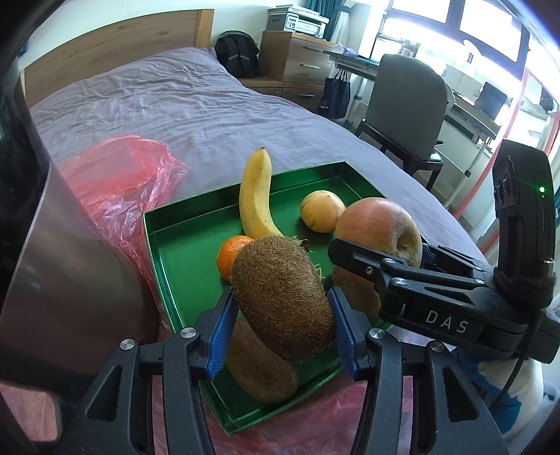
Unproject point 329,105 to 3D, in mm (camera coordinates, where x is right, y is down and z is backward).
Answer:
(361, -959, -1337)

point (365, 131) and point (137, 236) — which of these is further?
point (365, 131)

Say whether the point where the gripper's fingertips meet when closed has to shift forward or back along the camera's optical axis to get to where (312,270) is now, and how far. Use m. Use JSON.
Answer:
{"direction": "back", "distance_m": 0.024}

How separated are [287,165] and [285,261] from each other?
0.836 ft

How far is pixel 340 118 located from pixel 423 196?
1.433 m

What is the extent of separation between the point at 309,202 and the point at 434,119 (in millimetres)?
860

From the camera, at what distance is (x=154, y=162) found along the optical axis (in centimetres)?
24.1

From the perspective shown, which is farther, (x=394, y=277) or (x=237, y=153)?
(x=237, y=153)

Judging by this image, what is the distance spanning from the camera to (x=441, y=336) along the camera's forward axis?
72 mm

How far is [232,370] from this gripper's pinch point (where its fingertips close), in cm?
7.1

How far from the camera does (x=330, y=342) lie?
3.70 inches

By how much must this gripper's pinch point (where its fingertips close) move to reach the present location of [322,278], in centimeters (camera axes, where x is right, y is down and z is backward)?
(4.3, 0.8, -8.3)

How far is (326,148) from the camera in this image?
1.265 feet

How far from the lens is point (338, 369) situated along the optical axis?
0.437 ft

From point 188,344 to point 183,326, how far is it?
4.40 inches

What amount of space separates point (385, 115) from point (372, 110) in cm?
7.9

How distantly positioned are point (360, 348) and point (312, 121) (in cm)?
55.6

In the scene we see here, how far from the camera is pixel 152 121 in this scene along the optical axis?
15.32 inches

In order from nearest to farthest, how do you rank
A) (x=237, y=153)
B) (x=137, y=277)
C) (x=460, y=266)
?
(x=460, y=266), (x=137, y=277), (x=237, y=153)

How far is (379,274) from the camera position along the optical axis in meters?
0.107

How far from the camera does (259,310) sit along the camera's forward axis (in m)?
0.093

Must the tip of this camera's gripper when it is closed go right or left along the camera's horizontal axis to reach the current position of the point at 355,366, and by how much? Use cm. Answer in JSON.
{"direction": "right", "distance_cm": 2.7}

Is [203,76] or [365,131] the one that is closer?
[203,76]

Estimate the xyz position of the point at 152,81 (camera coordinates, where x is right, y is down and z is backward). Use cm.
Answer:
(-57.4, -69.2, -64.1)

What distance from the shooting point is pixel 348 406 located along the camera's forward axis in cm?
12.1

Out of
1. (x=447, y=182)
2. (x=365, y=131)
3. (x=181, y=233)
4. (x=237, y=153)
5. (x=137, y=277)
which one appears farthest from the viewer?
(x=447, y=182)

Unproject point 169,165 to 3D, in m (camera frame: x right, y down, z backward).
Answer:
(-0.149, -0.096, -0.251)
